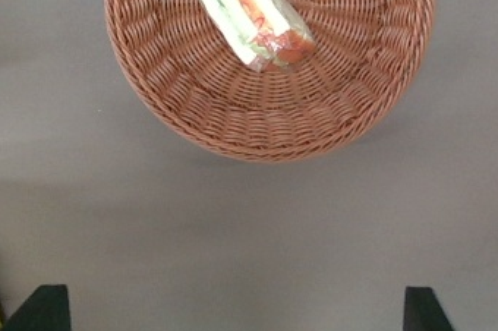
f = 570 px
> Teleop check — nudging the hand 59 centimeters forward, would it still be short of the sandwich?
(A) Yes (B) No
B
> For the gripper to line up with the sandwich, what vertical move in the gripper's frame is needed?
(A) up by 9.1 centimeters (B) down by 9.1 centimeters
A
